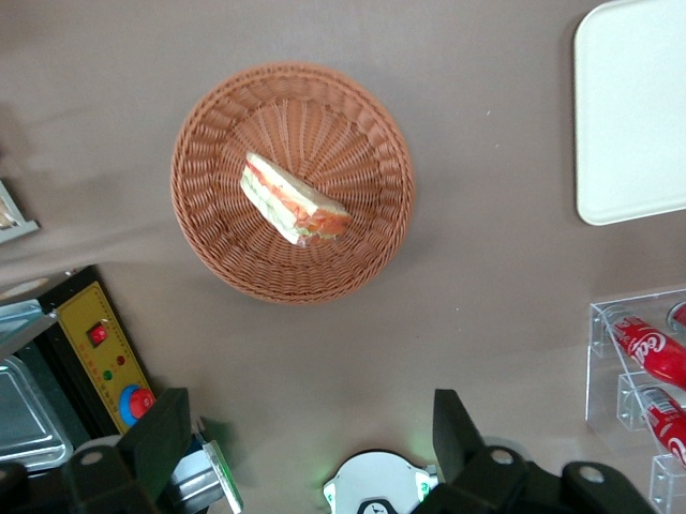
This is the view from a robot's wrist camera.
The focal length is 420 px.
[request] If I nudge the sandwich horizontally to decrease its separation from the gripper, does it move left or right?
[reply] right
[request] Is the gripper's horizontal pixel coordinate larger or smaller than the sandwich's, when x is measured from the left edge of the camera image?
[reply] larger
